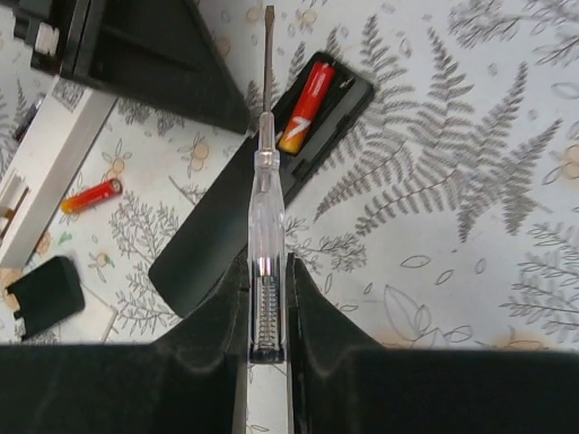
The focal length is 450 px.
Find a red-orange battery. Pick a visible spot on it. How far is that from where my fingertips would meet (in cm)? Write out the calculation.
Where the fingertips would meet: pixel (271, 268), depth ≈ 14.9 cm
Red-orange battery: pixel (322, 73), depth ≈ 20.5 cm
Ahead = object depth - fingertip depth = 20.5 - 14.9 = 5.6 cm
Right of the fingertips ≈ 2.3 cm
Down from the fingertips ≈ -8.3 cm
Straight-line distance = √(ahead² + right² + down²) = √(5.6² + 2.3² + (-8.3)²) = 10.3 cm
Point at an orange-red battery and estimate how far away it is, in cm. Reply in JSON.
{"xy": [111, 188], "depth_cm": 26.2}
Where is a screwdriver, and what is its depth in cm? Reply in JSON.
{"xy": [266, 212], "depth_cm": 14.5}
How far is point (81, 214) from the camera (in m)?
0.282
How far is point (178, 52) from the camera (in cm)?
19.5
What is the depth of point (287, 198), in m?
0.218
